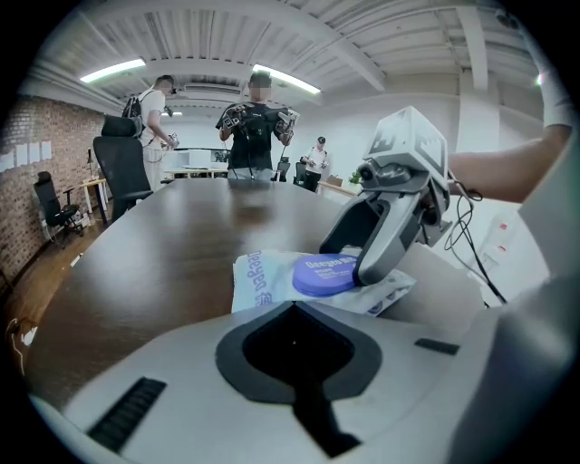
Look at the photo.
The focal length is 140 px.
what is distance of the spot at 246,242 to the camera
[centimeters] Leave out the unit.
22.3

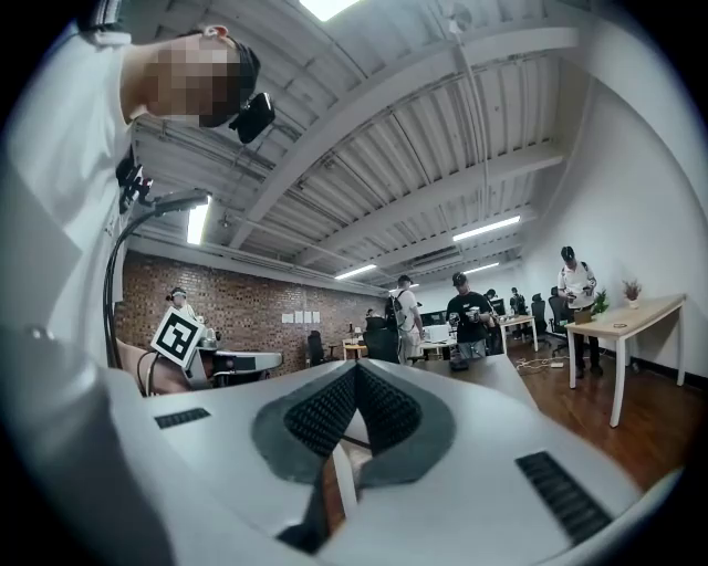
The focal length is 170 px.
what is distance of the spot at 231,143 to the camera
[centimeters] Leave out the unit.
124.9

